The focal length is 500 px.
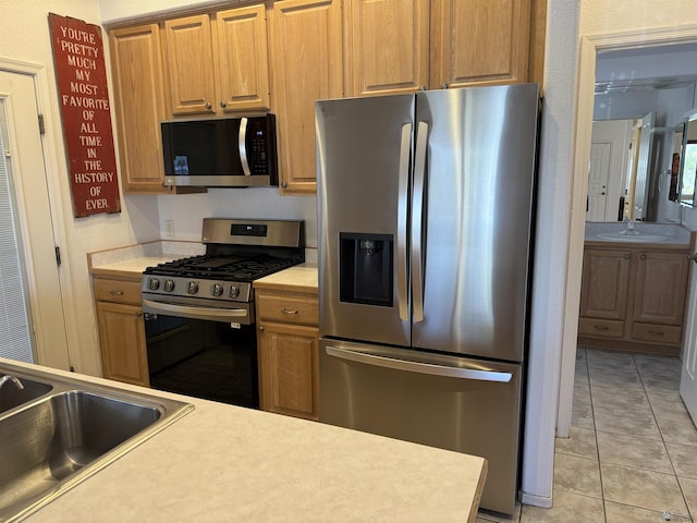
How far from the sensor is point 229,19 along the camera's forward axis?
273 centimetres

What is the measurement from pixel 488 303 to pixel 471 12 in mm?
1274

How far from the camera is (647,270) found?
3.82m

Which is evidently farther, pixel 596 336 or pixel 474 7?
pixel 596 336

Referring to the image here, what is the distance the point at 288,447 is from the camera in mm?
1054

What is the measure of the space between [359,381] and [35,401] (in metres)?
1.34

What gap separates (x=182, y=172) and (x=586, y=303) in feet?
10.6

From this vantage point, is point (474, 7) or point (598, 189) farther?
point (598, 189)

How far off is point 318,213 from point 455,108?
742 millimetres

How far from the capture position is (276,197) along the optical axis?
316 centimetres

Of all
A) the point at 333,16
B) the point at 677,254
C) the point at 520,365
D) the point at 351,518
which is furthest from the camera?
the point at 677,254

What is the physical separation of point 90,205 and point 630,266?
388 centimetres

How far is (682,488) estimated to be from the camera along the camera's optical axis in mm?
2301

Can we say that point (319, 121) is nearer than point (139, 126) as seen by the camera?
Yes

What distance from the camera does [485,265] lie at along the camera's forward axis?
193 centimetres

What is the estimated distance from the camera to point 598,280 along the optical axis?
13.0ft

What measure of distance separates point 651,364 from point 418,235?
2.90 m

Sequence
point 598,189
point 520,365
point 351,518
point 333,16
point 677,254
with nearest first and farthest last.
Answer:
point 351,518 → point 520,365 → point 333,16 → point 677,254 → point 598,189

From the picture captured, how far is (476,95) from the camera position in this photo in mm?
1847

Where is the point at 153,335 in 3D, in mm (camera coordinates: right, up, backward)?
(-1140, -429, -2898)

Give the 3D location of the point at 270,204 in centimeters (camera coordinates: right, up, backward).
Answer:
(-50, 37, -319)

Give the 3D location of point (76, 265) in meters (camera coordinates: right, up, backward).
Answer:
(-1.66, -0.02, -3.03)

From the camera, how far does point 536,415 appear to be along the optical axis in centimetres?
208
